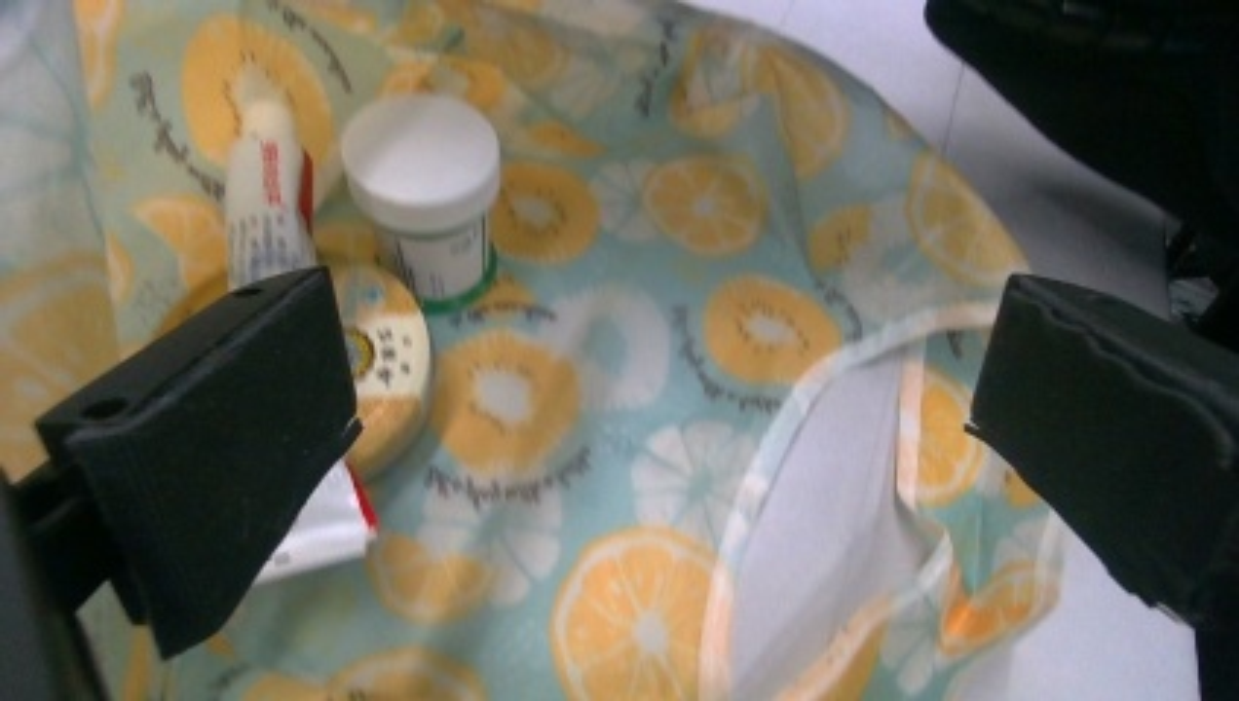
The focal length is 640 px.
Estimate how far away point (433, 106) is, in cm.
17.7
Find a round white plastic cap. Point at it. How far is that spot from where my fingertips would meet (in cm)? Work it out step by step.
Where the fingertips would meet: pixel (647, 323), depth: about 10.8 cm
Round white plastic cap: pixel (419, 150), depth: about 16.8 cm
Forward = object depth - fingertip depth = 16.8 - 10.8 = 6.0 cm
Right of the fingertips: about -5.8 cm
Down from the fingertips: about -4.9 cm
Total distance = sqrt(forward^2 + right^2 + down^2) = sqrt(6.0^2 + (-5.8)^2 + (-4.9)^2) = 9.7 cm
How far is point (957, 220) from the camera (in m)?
0.202
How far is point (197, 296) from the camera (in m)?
0.167
